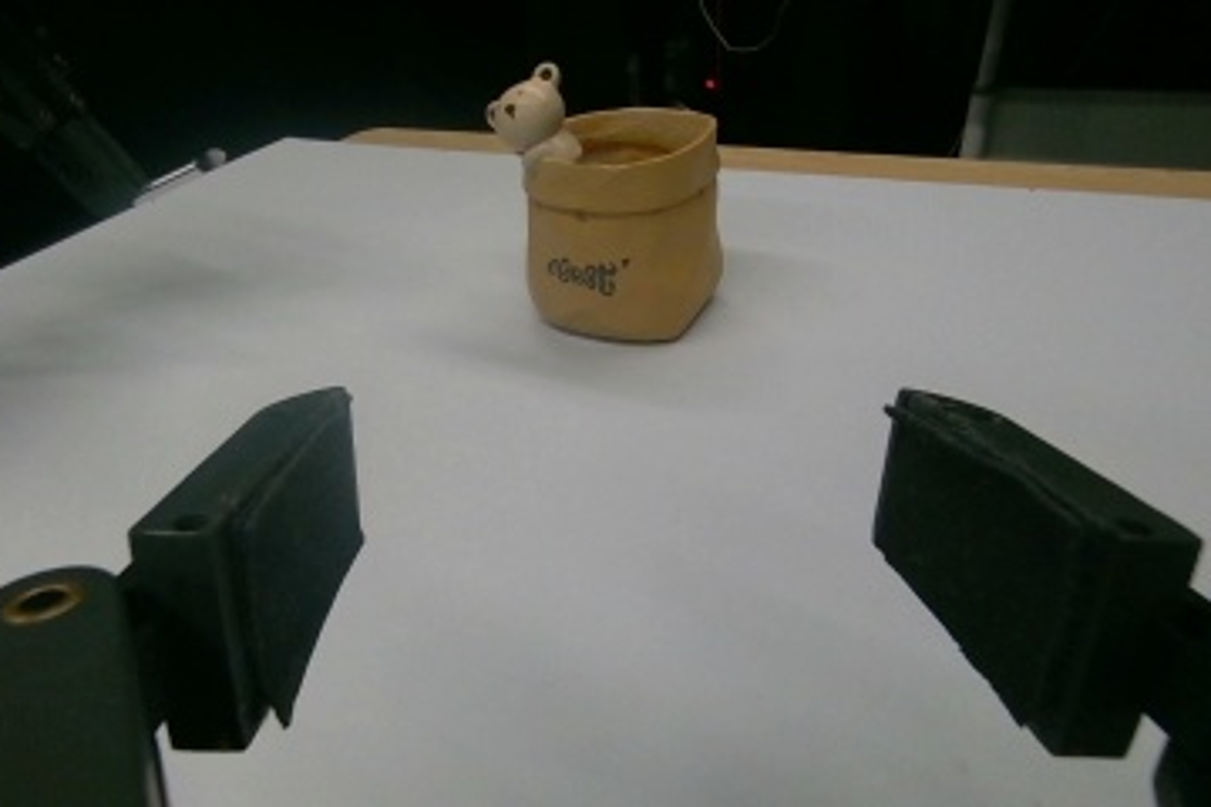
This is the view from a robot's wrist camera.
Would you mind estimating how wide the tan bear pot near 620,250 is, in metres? 0.073 metres.
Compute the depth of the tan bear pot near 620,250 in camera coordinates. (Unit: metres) 0.279 metres.
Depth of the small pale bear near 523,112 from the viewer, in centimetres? 26.9 centimetres.
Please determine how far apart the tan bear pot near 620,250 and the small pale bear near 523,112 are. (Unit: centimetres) 6.2 centimetres.
